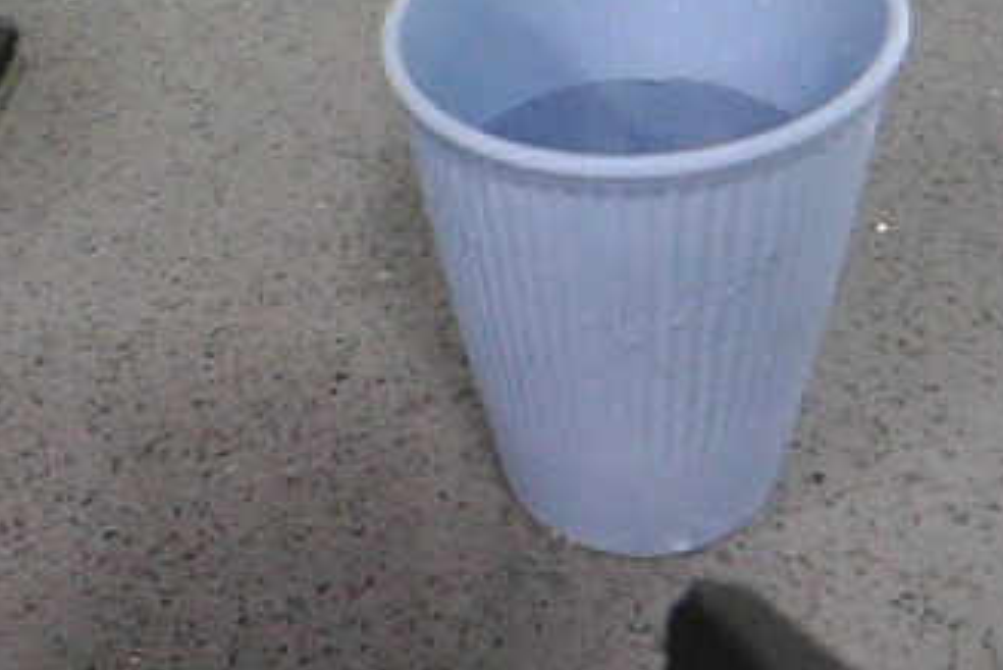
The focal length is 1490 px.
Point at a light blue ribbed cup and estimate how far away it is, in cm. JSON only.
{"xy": [643, 276], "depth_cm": 22.9}
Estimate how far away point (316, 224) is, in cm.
38.8
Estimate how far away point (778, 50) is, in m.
0.266
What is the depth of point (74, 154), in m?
0.431
